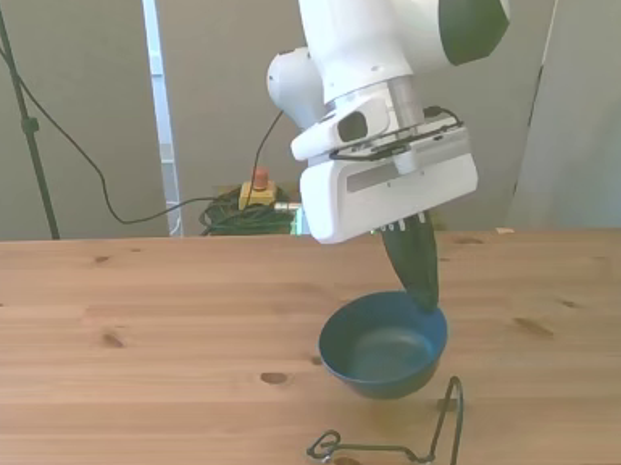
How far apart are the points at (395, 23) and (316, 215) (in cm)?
18.9
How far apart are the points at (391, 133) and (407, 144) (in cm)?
2.6
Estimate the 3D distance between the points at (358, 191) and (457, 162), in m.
0.129
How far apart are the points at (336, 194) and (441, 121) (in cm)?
15.7
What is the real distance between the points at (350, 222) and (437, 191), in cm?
11.2
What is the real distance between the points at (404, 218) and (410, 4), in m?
0.208
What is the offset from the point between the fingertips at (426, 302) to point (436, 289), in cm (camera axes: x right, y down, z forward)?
0.7, -1.3, -0.8
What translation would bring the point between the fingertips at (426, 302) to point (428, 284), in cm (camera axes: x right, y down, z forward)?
-0.1, -1.8, -0.9
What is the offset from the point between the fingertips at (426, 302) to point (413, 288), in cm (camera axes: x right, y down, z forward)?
-1.6, -1.5, -0.9
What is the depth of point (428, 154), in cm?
62.7
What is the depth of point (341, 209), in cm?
57.3
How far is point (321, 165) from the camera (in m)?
0.567
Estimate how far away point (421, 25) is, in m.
0.613
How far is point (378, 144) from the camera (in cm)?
59.5
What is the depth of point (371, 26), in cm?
56.5
